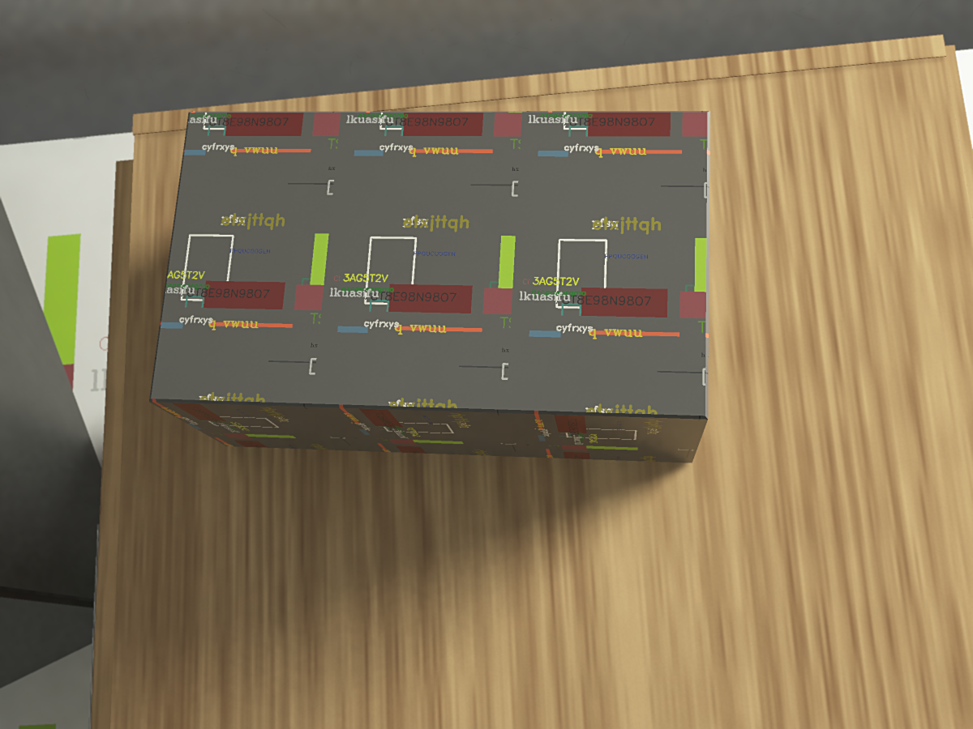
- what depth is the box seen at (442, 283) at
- 12.6 inches
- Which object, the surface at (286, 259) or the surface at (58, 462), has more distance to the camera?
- the surface at (58, 462)
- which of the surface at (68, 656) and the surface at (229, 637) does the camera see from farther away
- the surface at (68, 656)
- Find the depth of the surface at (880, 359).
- 14.5 inches
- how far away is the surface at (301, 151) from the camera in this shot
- 13.2 inches
